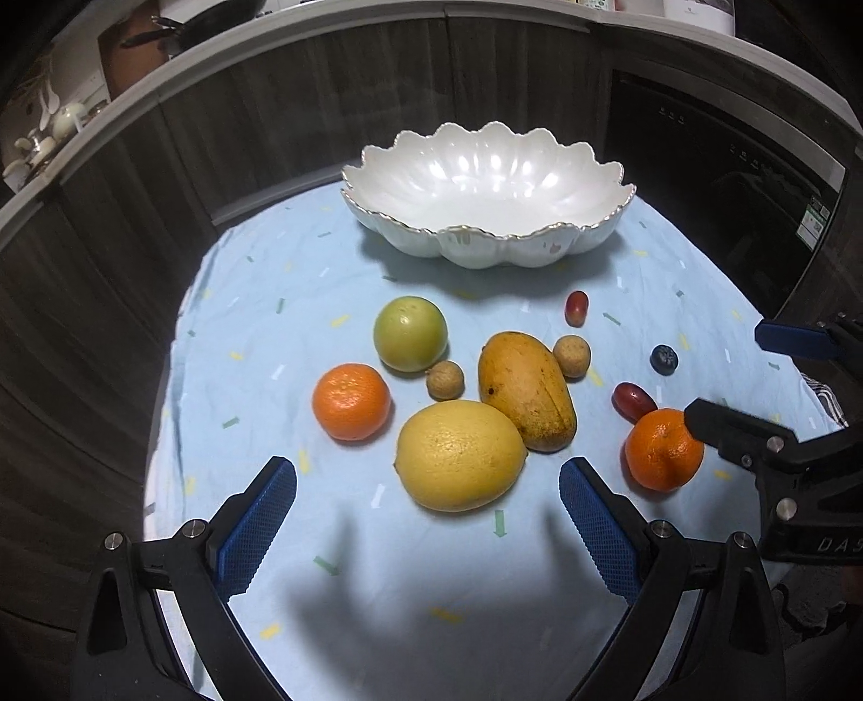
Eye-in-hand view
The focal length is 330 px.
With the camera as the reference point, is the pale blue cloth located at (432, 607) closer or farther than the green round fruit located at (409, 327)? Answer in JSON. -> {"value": "closer"}
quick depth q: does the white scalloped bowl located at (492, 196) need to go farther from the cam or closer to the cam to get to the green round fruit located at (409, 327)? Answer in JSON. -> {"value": "closer"}
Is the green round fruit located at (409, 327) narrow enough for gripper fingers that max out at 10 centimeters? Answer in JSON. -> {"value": true}
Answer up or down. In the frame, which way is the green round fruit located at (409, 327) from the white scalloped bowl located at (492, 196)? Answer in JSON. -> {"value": "down"}
